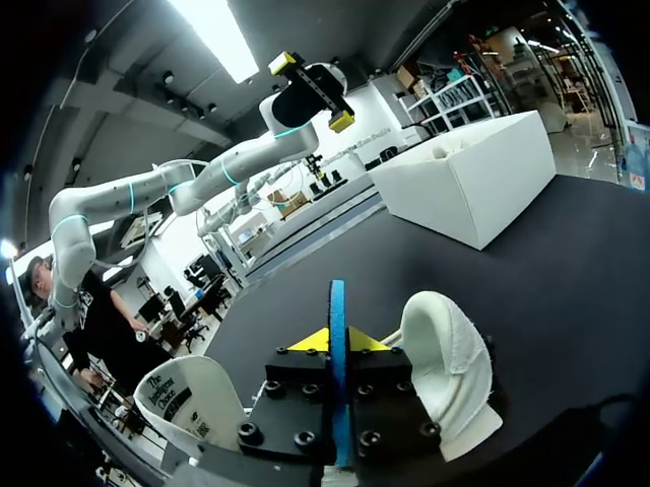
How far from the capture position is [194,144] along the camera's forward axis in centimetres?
350.8

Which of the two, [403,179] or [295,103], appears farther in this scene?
[403,179]

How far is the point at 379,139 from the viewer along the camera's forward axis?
408.2 centimetres

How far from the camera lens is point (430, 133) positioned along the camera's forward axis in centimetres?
303.1

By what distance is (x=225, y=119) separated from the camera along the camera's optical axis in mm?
3431

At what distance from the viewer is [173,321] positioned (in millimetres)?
3245

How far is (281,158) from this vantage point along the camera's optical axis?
0.46 meters

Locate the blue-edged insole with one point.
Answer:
(335, 305)

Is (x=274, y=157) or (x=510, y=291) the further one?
(x=274, y=157)

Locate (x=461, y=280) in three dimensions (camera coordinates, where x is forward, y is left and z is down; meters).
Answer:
(0.241, -0.156, 0.039)

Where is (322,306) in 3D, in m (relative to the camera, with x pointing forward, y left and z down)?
(0.385, 0.033, 0.106)

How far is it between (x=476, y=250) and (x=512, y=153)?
0.16 m

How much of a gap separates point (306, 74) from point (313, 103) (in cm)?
5.3

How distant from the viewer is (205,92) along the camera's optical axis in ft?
7.20

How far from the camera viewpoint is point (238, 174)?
475 millimetres

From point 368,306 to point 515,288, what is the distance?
20.9 cm

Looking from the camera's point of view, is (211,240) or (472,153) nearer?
(472,153)

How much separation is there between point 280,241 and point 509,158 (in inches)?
49.79
